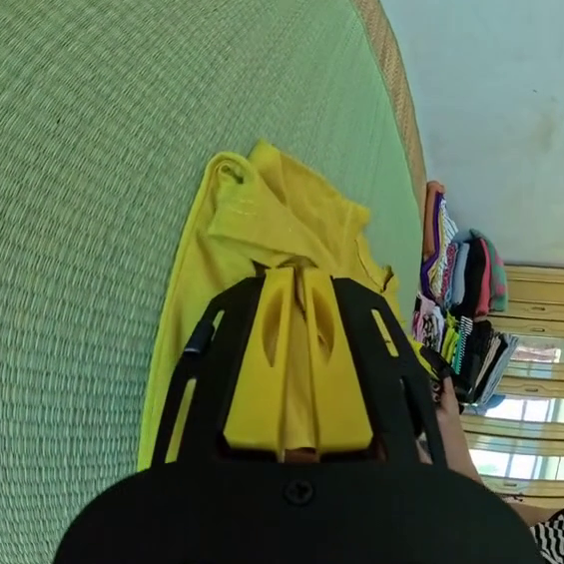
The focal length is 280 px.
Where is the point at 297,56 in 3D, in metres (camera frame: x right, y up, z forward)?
(0.018, 0.313, 0.313)

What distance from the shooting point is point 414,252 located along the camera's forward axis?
1218mm

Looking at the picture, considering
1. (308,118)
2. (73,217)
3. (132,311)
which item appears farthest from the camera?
(308,118)

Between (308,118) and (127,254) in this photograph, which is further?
(308,118)

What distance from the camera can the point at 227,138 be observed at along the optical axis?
0.236 m

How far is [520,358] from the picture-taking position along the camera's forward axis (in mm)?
1871

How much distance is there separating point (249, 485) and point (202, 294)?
0.590ft

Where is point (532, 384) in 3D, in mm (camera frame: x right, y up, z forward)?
(2180, -916, 1732)

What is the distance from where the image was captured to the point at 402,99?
0.879m

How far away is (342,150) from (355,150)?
0.235 feet

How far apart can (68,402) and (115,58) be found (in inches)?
9.17

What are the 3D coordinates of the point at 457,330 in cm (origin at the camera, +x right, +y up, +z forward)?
(90.5, -25.6, 125.7)

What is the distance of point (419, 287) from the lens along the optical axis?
1.443 m

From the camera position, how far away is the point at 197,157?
21.2 cm

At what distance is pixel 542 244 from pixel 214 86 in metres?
2.685

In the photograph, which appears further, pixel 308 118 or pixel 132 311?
pixel 308 118

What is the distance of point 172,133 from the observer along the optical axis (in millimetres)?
190

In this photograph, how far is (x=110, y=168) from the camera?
0.509 ft

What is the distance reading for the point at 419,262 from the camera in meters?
1.402

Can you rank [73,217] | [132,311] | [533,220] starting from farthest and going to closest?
1. [533,220]
2. [132,311]
3. [73,217]

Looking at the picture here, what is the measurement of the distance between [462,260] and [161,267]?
7.381 feet

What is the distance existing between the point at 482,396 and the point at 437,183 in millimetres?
1532

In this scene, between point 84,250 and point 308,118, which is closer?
point 84,250
